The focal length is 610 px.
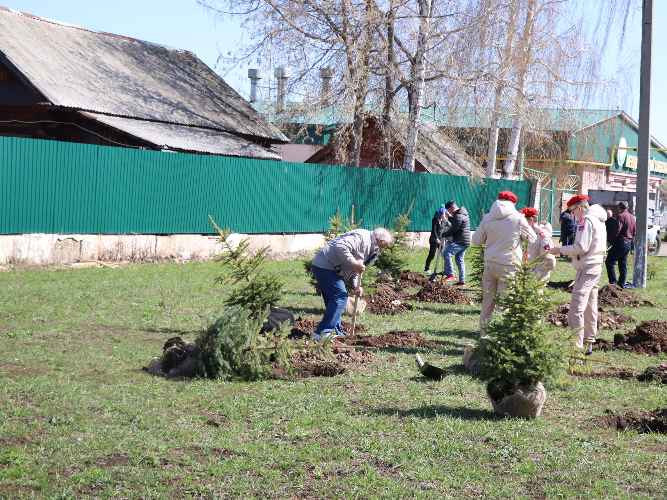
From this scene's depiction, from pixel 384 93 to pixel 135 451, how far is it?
17.1 metres

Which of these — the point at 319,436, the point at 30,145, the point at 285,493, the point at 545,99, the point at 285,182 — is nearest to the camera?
the point at 285,493

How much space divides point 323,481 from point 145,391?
2.20 meters

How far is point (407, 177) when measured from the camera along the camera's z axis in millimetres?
20391

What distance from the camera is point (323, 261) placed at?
711 cm

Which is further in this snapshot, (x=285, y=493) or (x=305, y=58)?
(x=305, y=58)

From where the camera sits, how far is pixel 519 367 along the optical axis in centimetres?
481

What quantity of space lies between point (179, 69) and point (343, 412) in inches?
780

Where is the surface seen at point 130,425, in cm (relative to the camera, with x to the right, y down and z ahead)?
(-149, 129, 451)

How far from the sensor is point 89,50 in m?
19.6

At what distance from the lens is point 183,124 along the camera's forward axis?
61.4ft

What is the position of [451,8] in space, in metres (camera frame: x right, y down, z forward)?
(3.59, -7.34, 18.67)

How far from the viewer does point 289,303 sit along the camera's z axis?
10062mm

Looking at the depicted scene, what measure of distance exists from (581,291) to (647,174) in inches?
316

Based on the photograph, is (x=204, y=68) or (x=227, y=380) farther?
(x=204, y=68)

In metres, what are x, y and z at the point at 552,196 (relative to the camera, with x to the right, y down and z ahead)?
(9.70, -2.38, 27.20)

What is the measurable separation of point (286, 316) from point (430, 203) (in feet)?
47.4

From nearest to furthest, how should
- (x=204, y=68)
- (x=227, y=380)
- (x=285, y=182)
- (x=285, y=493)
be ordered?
1. (x=285, y=493)
2. (x=227, y=380)
3. (x=285, y=182)
4. (x=204, y=68)

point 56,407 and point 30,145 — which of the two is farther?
point 30,145

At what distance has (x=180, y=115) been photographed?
1919cm

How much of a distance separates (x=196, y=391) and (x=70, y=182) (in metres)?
8.51

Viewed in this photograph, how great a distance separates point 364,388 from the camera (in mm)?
5750

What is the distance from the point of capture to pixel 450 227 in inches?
525
